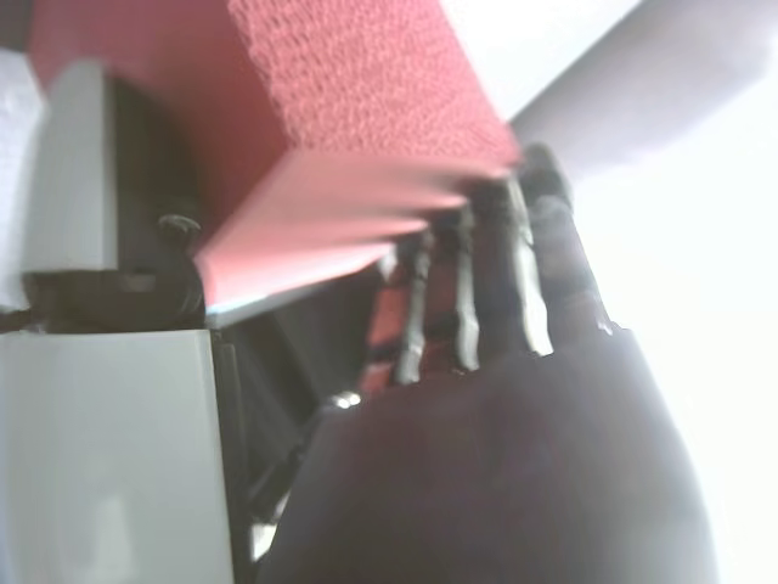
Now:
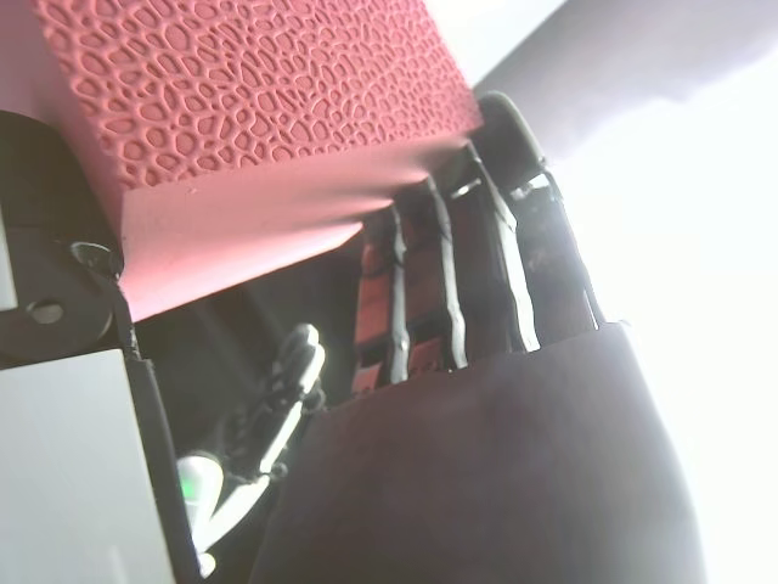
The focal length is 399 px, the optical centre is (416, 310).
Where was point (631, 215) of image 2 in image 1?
[618, 267]
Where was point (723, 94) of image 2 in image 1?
[685, 166]
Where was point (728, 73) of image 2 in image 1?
[687, 149]
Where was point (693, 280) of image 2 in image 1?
[677, 324]
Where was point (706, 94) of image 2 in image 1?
[671, 166]
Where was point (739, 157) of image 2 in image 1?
[705, 218]
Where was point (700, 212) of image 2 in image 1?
[677, 264]
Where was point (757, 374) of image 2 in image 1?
[744, 412]
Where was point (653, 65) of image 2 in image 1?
[624, 142]
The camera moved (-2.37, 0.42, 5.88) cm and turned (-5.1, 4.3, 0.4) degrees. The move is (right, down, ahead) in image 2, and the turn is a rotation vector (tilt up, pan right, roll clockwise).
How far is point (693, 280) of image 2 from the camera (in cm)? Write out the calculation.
In image 1: (677, 324)
Lens distortion: small
With the camera's turn undone = (677, 324) rotated by (5.1, -4.3, -0.4) degrees = (636, 287)
Parallax in x = 636 − 693 = -57 px
Pixels from centre = 636 − 416 = 220 px
Depth = (focal length × move right − pixels from centre × move ahead) ÷ parallax = (399 × (-2.37) − 220 × 5.88) ÷ (-57) = (-945.63 − 1293.6) ÷ (-57) = -2239.23 ÷ (-57) = 39.3 cm
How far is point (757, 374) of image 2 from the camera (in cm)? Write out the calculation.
In image 1: (744, 412)
Lens distortion: small
With the camera's turn undone = (744, 412) rotated by (5.1, -4.3, -0.4) degrees = (692, 368)
Parallax in x = 692 − 757 = -65 px
Pixels from centre = 692 − 416 = 276 px
Depth = (focal length × move right − pixels from centre × move ahead) ÷ parallax = (399 × (-2.37) − 276 × 5.88) ÷ (-65) = (-945.63 − 1622.88) ÷ (-65) = -2568.51 ÷ (-65) = 39.5 cm
